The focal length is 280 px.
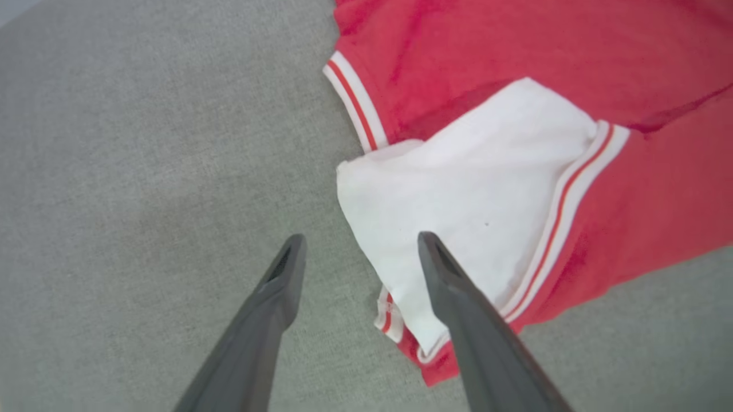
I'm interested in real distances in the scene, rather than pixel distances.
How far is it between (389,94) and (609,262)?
16.6cm

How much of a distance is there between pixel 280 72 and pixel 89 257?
18.1cm

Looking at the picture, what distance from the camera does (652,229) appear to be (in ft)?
0.524

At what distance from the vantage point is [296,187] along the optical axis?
7.16 inches

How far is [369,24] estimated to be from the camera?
0.168 metres

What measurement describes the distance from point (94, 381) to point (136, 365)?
3.7cm

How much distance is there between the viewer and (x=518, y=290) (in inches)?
6.24

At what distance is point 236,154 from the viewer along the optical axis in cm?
18.2

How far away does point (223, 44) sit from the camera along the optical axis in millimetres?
184

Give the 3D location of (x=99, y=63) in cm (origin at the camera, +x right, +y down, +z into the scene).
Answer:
(-18.3, -9.2, 18.6)

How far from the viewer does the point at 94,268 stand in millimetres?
183

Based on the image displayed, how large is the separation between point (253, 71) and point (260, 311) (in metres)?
0.165

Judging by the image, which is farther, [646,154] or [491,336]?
[646,154]

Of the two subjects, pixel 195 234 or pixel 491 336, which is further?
pixel 195 234

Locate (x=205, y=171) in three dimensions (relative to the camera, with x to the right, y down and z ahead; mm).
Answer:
(-102, -16, 182)

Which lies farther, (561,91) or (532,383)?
(561,91)

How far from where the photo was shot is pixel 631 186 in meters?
0.155

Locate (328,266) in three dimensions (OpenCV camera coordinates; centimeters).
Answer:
(-2.2, 4.6, 17.9)

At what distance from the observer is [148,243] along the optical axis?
182mm

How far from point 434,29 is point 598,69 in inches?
4.33

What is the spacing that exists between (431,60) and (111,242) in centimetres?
24.1
